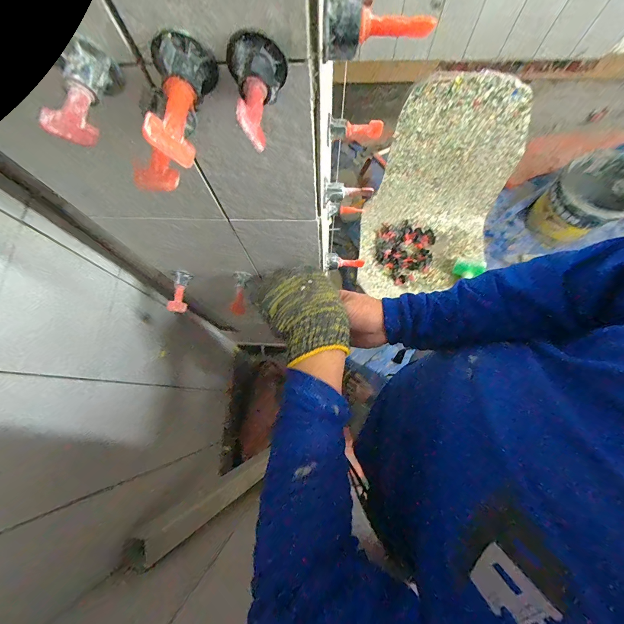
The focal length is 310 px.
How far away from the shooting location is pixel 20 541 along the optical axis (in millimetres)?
329

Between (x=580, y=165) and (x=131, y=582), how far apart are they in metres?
2.116

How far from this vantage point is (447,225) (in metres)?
1.151

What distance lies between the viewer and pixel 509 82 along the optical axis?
2.605 feet

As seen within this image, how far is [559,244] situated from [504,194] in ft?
1.260

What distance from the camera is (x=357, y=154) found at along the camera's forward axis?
1.685 meters

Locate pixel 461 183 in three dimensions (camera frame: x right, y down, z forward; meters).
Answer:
(0.514, -0.442, 1.048)

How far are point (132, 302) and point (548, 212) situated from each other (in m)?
1.752

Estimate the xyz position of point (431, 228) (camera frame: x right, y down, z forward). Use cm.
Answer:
(45.2, -31.4, 115.3)

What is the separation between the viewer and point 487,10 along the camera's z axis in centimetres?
128.9

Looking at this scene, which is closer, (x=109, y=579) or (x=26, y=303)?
(x=26, y=303)

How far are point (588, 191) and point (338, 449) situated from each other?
1.938 metres

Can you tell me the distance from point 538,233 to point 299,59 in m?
1.847

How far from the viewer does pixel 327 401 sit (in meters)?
0.365

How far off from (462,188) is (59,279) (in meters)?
1.149

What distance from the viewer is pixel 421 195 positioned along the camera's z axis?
1099mm

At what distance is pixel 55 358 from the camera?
1.179ft

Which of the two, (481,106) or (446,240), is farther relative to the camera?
(446,240)

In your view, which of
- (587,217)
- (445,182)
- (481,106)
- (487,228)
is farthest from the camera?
(487,228)

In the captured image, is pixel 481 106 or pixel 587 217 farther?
pixel 587 217

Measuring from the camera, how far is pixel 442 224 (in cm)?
115.2

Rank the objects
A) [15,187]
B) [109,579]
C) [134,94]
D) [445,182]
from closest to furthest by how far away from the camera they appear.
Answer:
[134,94]
[15,187]
[109,579]
[445,182]

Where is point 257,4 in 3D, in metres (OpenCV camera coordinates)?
(-0.025, -0.138, 0.138)
